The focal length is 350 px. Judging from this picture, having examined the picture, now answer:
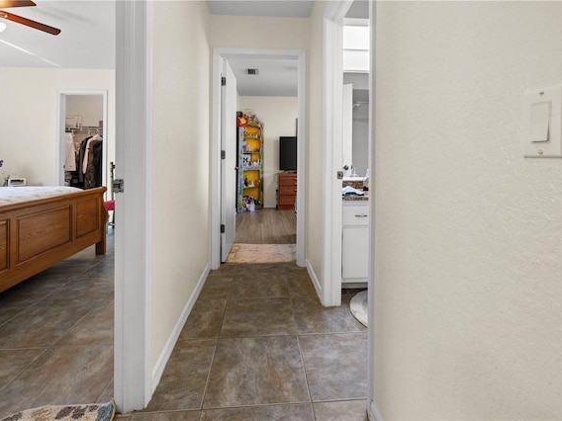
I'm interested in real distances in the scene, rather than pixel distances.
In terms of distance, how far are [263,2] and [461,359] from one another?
10.5ft

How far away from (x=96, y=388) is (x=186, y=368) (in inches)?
15.2

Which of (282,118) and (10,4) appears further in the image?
(282,118)

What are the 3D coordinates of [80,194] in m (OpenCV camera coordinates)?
(-1.96, -0.16, 3.39)

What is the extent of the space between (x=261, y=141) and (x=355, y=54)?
4.83 meters

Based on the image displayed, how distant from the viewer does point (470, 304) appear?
695mm

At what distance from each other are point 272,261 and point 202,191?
3.66ft

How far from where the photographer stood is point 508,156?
0.58 metres

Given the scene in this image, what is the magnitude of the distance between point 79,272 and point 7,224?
38.7 inches

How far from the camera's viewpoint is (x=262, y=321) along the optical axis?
7.19 feet

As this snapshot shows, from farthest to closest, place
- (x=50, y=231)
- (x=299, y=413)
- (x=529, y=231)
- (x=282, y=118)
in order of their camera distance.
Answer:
(x=282, y=118)
(x=50, y=231)
(x=299, y=413)
(x=529, y=231)

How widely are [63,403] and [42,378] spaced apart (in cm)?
26

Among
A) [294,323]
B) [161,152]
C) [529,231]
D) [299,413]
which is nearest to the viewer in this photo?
[529,231]

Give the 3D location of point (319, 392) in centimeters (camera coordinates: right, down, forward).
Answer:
(16, 79, 150)

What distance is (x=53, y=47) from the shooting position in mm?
4649

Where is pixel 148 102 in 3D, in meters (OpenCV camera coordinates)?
(-0.53, -0.44, 1.40)

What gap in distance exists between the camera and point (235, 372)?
1648 mm

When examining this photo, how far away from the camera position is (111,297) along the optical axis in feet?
8.49

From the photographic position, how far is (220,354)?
1.80 meters

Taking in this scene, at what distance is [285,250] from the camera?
407 cm

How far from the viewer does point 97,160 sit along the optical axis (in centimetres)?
628

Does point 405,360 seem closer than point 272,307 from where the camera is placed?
Yes

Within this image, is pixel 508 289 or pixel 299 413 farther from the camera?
pixel 299 413
